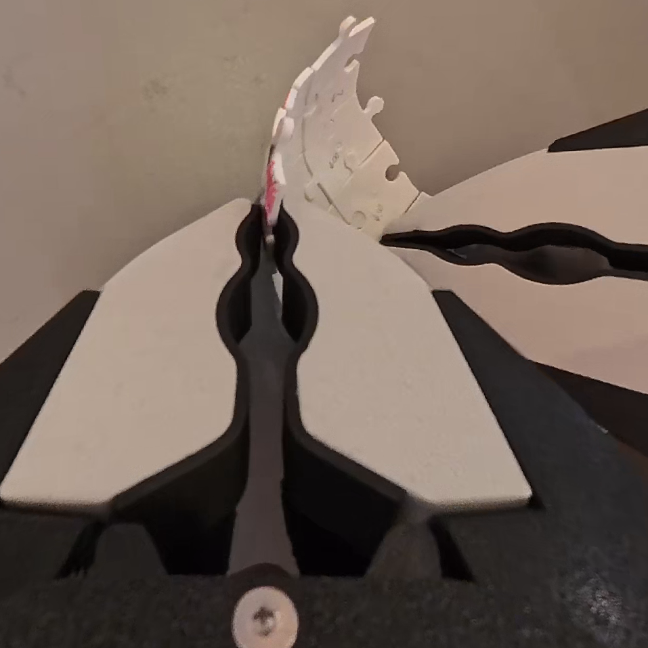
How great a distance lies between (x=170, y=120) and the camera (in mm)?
173

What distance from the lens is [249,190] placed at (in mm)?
181

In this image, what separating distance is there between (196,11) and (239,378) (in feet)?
0.51

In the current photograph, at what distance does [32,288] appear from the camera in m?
0.16

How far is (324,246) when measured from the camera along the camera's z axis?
0.349 ft

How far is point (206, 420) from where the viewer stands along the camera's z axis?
0.07 metres

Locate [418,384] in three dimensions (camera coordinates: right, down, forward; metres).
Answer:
(0.013, 0.008, 0.081)

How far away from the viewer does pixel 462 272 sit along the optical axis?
0.16 meters

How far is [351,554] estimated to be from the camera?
18.8cm

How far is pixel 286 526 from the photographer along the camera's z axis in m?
0.18

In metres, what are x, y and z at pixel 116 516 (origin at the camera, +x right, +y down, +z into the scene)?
(-0.024, 0.021, 0.064)

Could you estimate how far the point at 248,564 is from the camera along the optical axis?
0.599 ft

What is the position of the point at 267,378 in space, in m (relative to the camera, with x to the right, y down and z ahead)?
(-0.020, 0.016, 0.183)
